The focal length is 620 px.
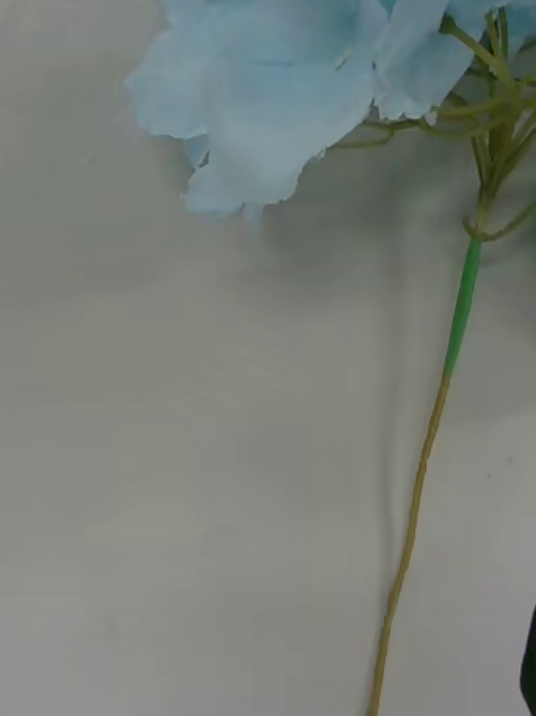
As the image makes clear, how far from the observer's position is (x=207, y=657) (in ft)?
0.717

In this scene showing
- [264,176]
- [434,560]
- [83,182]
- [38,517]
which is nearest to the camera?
[264,176]

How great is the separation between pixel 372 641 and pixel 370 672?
0.53 inches

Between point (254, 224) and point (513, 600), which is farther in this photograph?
point (513, 600)

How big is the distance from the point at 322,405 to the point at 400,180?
0.248 ft

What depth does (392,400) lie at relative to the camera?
207 mm

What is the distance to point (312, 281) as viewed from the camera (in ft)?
0.629

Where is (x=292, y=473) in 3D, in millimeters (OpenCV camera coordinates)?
(8, 38, 207)

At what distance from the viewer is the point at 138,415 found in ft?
0.630

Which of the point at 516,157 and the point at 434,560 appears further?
the point at 434,560

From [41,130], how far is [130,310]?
0.057m

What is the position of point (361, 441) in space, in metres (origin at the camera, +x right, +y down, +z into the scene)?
(0.031, 0.027, 0.209)

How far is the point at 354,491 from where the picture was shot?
213mm

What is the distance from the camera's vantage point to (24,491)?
0.191 metres

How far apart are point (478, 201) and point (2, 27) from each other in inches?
5.87

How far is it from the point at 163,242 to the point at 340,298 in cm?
5.8

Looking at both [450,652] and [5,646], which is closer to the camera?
[5,646]

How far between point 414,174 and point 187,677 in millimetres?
186

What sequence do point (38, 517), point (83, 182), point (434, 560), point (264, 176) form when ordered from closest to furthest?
point (264, 176) → point (83, 182) → point (38, 517) → point (434, 560)

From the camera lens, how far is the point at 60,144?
16.8 centimetres

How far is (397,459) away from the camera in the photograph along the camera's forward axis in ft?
0.700

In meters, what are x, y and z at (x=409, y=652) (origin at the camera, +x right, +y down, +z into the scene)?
(0.052, 0.109, 0.235)

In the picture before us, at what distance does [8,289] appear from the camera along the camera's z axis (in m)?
0.175
